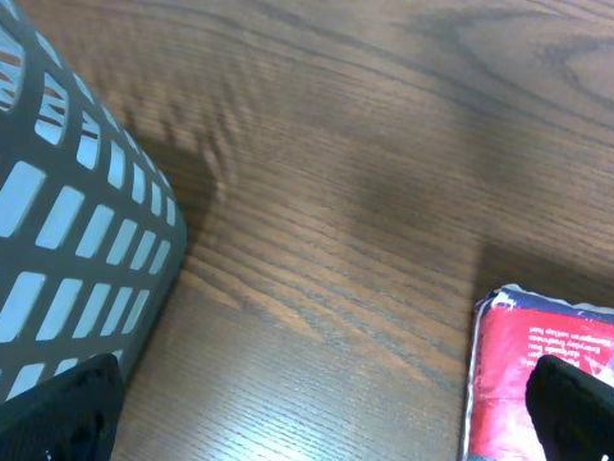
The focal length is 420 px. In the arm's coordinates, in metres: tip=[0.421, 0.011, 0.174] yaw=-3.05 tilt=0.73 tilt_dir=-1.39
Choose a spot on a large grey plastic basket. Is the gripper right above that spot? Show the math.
Large grey plastic basket: at (49, 224)
Going straight down, the gripper lands at: (344, 357)
Error right in the image: about -0.103 m
Error up in the image: about 0.049 m
Image right, in the arm's axes = (cos(yaw), sin(yaw)) = (cos(-3.05), sin(-3.05)) = (-0.996, -0.091)
Image up, in the arm's axes = (-sin(yaw), cos(yaw)) = (0.091, -0.996)
Move = error right * image right + error up * image up = -0.103 * (-0.996, -0.091) + 0.049 * (0.091, -0.996) = (0.107, -0.039) m
Target = tip + move = (0.421, 0.011) + (0.107, -0.039) = (0.528, -0.028) m
Distance to move = sqrt(0.107^2 + (-0.039)^2) = 0.114 m
Lined up (within 0.02 m)? 0.114 >= 0.02, so no
